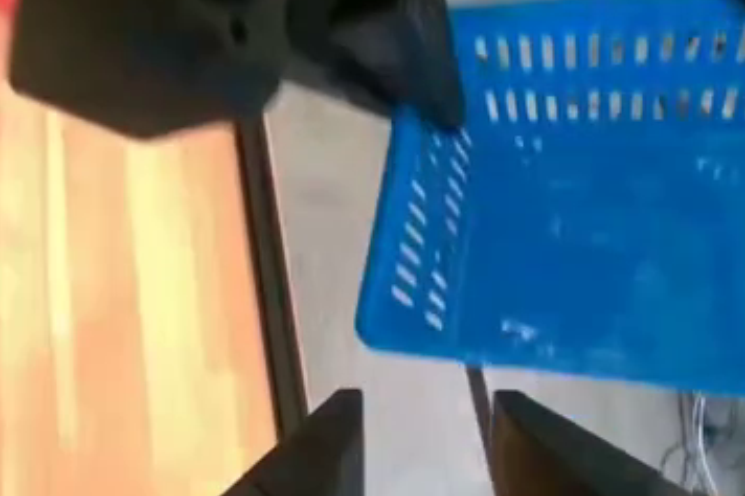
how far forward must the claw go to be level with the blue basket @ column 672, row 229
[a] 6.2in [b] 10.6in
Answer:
a
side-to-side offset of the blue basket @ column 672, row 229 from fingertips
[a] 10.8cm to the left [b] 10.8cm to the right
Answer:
b
